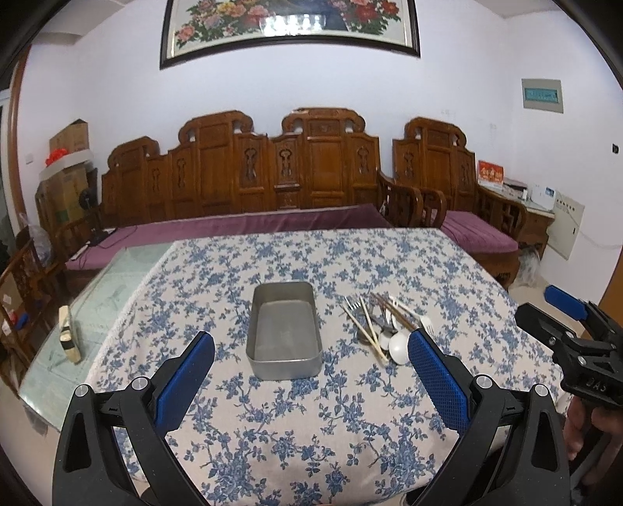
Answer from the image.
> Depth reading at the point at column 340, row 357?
About 403 mm
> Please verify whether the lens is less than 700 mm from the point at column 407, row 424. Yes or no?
Yes
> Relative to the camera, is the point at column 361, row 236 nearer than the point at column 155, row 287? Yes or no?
No
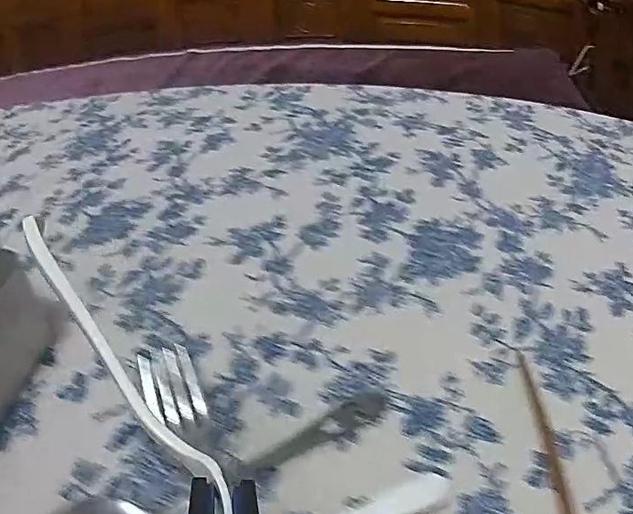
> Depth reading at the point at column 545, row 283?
About 309 mm
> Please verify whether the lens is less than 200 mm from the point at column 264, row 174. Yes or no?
No
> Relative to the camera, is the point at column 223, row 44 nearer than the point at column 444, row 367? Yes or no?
No
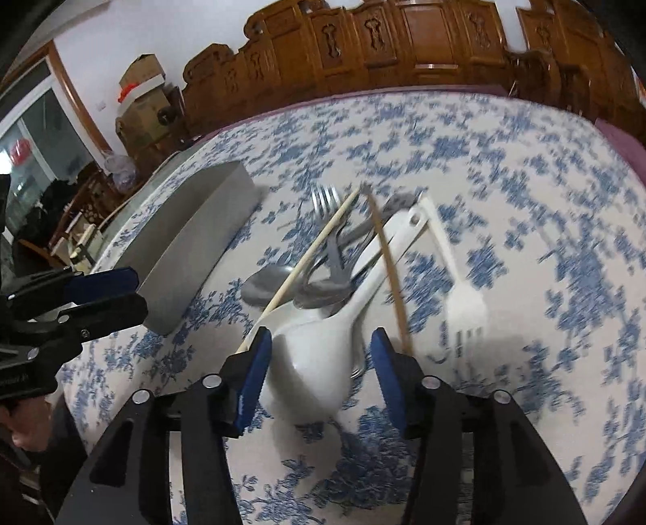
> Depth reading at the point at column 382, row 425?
About 107 mm
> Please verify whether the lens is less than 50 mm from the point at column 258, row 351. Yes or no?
No
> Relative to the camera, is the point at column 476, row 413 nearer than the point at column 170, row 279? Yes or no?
Yes
